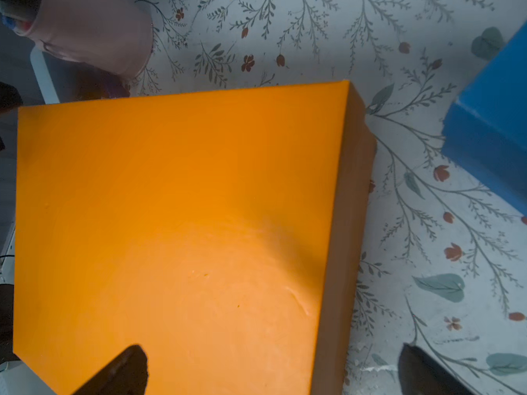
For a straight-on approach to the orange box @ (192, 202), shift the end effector two inches left and one inch up.
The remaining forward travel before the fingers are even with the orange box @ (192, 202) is three inches.
